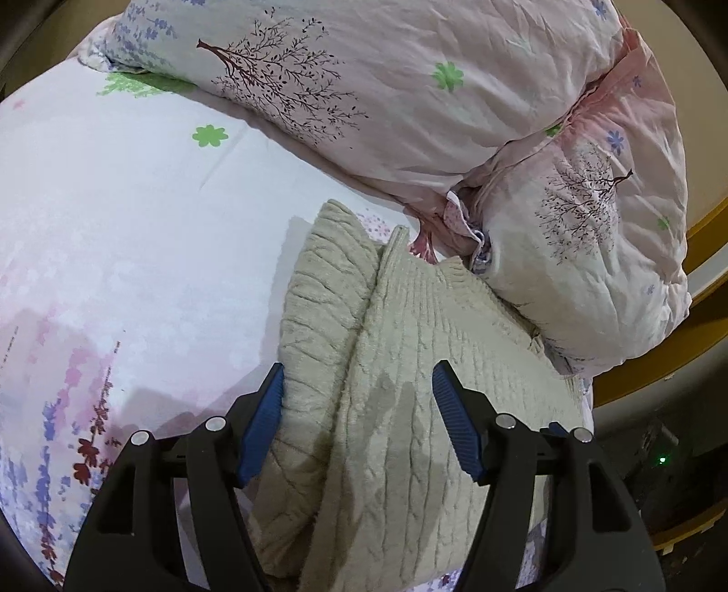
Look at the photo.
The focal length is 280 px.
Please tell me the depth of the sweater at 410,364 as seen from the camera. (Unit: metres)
The sweater at 410,364 sits about 0.138 metres away.
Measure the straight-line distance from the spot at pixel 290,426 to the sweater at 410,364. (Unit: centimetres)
roughly 6.8 centimetres
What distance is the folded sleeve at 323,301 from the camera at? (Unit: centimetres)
About 12.5 centimetres from the camera.
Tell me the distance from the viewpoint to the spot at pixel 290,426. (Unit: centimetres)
Roughly 9.6 centimetres from the viewpoint.
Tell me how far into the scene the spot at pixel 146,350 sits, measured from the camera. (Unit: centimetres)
It's roughly 8.3 centimetres from the lens.
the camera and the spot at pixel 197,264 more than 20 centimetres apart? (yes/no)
No
